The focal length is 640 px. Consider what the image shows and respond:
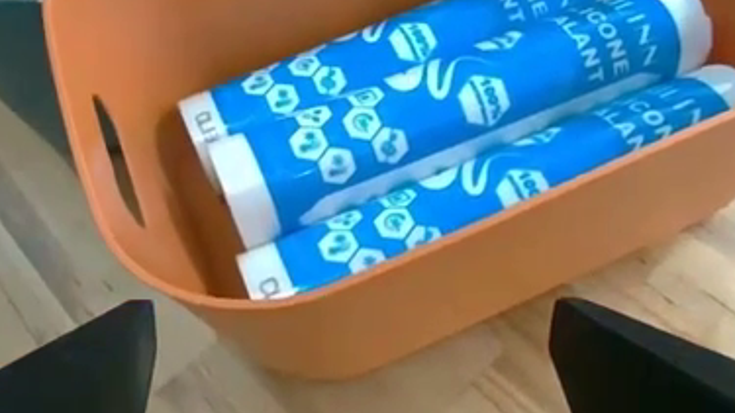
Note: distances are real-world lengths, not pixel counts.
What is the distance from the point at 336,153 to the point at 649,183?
4.50 inches

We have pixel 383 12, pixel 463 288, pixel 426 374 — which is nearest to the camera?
pixel 463 288

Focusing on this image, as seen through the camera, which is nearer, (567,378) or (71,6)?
(567,378)

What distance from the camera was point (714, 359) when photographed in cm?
8.5

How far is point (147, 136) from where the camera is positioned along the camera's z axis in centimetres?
28.2

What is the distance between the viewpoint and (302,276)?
0.787 ft

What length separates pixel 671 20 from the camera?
0.294 metres

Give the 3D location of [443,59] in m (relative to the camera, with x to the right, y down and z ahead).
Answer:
(0.033, -0.065, 0.287)

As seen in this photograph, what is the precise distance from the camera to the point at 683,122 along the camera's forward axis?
27.1cm

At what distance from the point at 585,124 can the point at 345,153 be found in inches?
4.01

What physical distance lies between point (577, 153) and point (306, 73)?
0.123 metres

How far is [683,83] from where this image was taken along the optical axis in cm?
28.9

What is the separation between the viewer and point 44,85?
0.273m

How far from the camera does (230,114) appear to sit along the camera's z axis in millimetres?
284

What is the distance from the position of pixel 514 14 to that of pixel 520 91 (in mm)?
57

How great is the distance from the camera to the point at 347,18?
329mm

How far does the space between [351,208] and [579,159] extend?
9.3 cm

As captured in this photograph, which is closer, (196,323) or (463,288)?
(463,288)

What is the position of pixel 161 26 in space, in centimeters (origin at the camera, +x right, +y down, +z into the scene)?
(-9.4, -8.2, 28.3)

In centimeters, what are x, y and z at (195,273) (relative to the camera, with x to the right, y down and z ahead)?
(-7.1, 2.7, 25.5)

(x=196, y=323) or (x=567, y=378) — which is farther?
(x=196, y=323)

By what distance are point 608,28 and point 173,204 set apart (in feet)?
0.676

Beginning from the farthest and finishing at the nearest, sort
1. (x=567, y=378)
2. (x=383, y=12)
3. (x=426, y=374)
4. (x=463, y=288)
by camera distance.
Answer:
(x=383, y=12) > (x=426, y=374) > (x=463, y=288) > (x=567, y=378)
